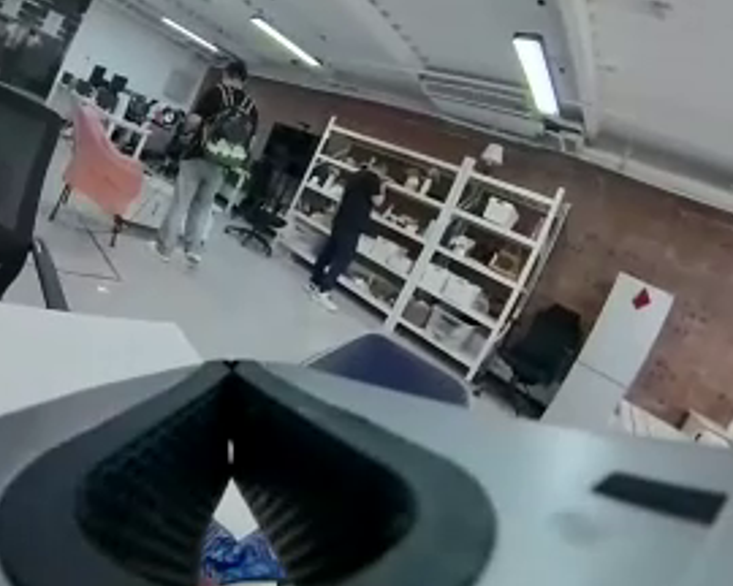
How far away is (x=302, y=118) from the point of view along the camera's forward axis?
5.12 m

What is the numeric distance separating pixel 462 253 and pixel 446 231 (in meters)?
0.30

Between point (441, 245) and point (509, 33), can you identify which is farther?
point (441, 245)

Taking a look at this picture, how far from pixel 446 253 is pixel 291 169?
2.12 metres

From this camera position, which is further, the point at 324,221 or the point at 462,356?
the point at 324,221

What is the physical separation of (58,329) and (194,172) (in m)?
2.63

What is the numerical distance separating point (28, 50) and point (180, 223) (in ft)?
8.83

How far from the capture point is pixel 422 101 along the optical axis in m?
4.70

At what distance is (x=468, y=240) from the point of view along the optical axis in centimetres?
432.3

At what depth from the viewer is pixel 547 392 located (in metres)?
4.05

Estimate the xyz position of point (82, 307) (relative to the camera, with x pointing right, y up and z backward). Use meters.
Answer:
(-1.374, -0.156, -1.773)

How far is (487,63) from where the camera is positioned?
369.9cm

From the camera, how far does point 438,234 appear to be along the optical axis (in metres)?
4.42

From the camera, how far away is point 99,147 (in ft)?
7.45

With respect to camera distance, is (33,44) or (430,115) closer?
(33,44)

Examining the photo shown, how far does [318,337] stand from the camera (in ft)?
10.64

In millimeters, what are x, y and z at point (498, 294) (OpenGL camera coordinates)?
(1250, -40, -4184)

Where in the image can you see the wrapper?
[234,565]
